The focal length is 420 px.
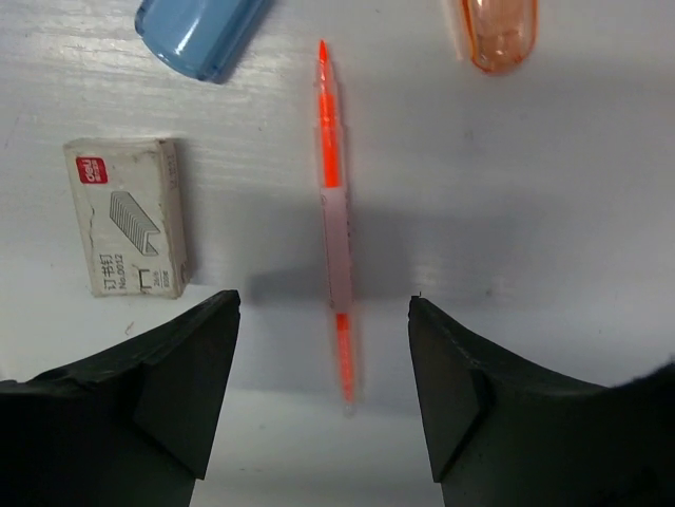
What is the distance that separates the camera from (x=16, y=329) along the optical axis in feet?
0.54

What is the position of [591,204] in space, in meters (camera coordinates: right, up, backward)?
(0.094, 0.020, -0.153)

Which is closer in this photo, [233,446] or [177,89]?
[177,89]

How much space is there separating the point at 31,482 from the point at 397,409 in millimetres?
152

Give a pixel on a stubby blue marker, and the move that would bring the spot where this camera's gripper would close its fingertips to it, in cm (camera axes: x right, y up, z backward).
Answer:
(201, 32), offset (-3.3, 8.1, 3.2)

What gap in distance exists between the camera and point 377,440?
19.3 centimetres

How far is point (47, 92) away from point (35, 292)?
0.08m

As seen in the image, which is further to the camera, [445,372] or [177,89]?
[177,89]

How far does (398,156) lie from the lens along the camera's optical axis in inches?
5.70

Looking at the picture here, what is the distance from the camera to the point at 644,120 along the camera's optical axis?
142 millimetres

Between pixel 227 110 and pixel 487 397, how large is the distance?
0.385ft

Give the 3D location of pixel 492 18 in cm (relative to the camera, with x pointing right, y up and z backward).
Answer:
(4.6, 7.1, -12.2)

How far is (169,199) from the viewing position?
136 millimetres

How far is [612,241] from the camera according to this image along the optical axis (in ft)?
0.52

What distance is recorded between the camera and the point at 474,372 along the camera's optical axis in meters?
0.08

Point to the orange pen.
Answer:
(335, 211)

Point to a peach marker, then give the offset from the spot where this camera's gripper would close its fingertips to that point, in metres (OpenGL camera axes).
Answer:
(499,32), offset (0.055, 0.084, 0.026)

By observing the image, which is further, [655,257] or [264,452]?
[264,452]

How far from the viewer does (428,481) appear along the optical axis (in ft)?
0.67

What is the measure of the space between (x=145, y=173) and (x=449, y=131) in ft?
0.33
